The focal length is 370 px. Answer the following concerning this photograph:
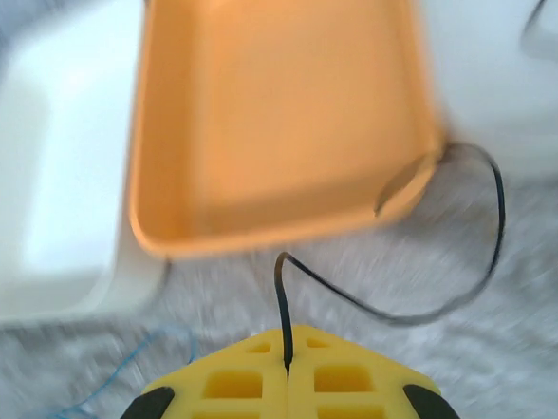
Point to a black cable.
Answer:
(396, 319)

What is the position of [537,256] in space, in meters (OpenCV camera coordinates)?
(0.168, 0.030, 0.237)

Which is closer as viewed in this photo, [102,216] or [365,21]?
[365,21]

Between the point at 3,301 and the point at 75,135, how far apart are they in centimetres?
22.6

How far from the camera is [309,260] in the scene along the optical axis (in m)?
0.307

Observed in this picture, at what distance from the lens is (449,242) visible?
0.263m

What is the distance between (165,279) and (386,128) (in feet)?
0.825

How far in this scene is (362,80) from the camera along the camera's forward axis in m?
0.325

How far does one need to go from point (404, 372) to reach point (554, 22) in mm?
318

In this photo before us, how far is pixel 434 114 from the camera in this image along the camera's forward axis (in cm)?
21.7

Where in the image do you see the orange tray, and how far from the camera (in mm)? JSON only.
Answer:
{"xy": [282, 101], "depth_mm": 358}

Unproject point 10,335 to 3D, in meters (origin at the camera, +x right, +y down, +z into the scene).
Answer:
(-0.326, 0.154, 0.452)

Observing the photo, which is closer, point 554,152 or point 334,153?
point 554,152

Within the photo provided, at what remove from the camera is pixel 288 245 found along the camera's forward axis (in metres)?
0.319

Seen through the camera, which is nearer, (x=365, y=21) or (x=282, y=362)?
(x=282, y=362)

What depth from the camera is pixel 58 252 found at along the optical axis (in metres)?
0.454

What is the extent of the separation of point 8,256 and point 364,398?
0.525 meters

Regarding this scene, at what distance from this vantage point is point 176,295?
14.09 inches

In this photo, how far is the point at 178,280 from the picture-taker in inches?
14.21
